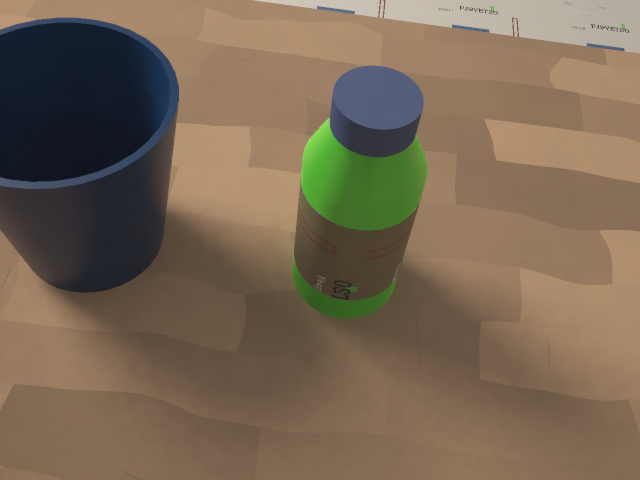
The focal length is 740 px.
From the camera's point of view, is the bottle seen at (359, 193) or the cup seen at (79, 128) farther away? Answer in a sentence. Of the cup seen at (79, 128) and the bottle seen at (359, 193), the one sitting further away is the cup.
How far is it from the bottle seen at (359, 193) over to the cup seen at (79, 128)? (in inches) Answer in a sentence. The straight-line distance between the bottle seen at (359, 193) and the cup seen at (79, 128) is 5.5 inches.
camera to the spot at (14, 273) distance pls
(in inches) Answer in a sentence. In this image, the depth of the spot at (14, 273) is roughly 12.3 inches.
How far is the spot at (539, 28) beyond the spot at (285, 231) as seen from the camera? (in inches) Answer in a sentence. Along the viewing axis, the spot at (539, 28) lies beyond the spot at (285, 231) by 48.7 inches.
